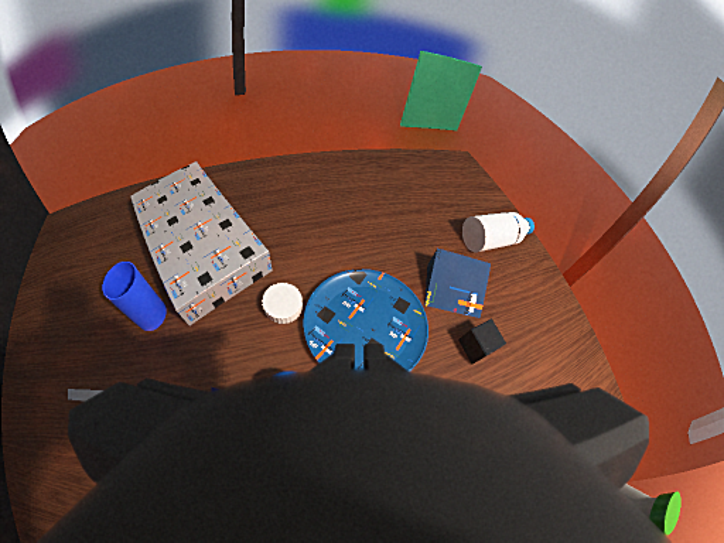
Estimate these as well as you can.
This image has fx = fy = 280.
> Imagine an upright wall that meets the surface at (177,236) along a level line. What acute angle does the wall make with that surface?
90 degrees
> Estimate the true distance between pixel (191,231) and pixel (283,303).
15 cm
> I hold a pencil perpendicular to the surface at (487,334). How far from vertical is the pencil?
0 degrees
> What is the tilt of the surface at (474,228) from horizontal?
89 degrees
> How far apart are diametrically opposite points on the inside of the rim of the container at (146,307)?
4 cm
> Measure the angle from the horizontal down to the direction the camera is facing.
55 degrees
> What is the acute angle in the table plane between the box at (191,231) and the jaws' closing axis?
45 degrees
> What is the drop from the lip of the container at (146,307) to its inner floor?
7 cm
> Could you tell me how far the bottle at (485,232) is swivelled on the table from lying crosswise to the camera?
19 degrees
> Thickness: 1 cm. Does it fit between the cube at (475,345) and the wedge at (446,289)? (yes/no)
yes
